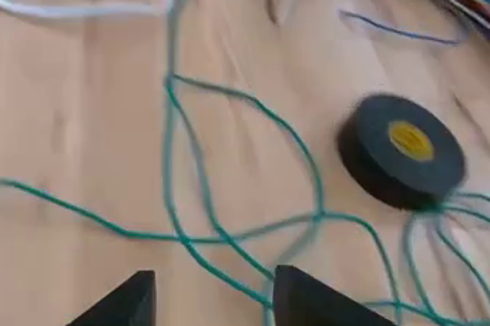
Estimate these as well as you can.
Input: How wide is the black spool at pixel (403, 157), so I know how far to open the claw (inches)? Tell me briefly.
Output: Around 2.8 inches across.
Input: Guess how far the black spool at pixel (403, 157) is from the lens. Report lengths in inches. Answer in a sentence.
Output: I'd estimate 10.5 inches.
